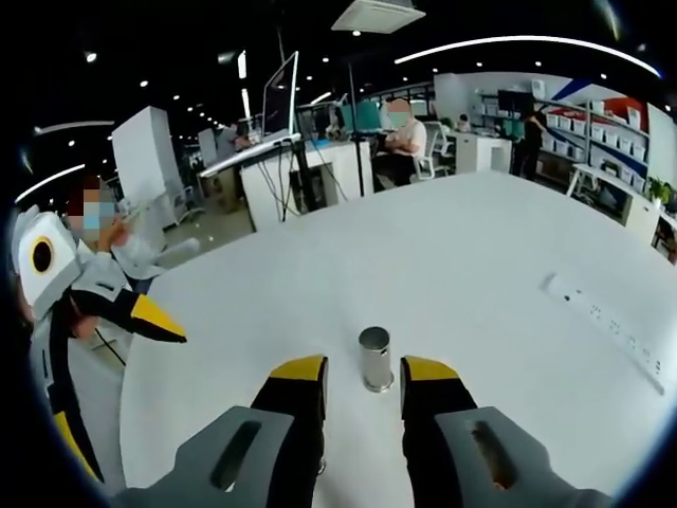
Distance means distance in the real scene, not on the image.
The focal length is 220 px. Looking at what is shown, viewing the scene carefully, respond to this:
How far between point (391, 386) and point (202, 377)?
193 mm

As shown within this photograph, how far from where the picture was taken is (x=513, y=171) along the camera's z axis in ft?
9.551

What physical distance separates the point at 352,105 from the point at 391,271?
162.1 cm

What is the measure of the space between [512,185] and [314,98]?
12.834 feet

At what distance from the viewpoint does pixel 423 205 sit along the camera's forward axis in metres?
0.461

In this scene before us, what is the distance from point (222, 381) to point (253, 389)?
39mm

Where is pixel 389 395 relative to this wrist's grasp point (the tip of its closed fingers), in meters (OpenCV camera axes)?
(0.027, 0.049, 0.030)

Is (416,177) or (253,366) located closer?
(253,366)

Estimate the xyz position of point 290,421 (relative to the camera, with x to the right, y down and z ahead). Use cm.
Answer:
(-2.0, 5.3, 5.7)

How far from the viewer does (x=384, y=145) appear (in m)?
2.177

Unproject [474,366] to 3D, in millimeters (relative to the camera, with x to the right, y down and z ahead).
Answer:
(108, 96, 160)

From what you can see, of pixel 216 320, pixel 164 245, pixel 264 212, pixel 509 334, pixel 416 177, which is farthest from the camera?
pixel 164 245

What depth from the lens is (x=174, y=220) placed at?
289.8 centimetres

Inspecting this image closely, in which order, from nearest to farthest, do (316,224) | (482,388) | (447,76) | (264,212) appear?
(482,388)
(316,224)
(264,212)
(447,76)

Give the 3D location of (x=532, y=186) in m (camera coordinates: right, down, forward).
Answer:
(0.623, -0.246, 0.557)

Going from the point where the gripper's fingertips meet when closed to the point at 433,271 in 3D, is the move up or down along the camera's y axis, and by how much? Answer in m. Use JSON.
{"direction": "up", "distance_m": 0.044}

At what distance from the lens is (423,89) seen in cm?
360.8

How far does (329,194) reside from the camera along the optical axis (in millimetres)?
2118

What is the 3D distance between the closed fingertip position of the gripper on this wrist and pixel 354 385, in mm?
62

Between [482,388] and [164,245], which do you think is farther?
[164,245]

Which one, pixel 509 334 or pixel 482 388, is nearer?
pixel 482 388

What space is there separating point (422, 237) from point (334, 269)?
0.153 m

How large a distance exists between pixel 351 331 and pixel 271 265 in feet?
0.613

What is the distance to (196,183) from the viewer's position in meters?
3.414

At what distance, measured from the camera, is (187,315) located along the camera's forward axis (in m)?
0.255

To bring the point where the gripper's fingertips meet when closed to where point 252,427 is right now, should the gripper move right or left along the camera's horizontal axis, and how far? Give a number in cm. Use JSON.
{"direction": "left", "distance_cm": 3.5}

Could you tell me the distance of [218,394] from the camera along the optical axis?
159 millimetres
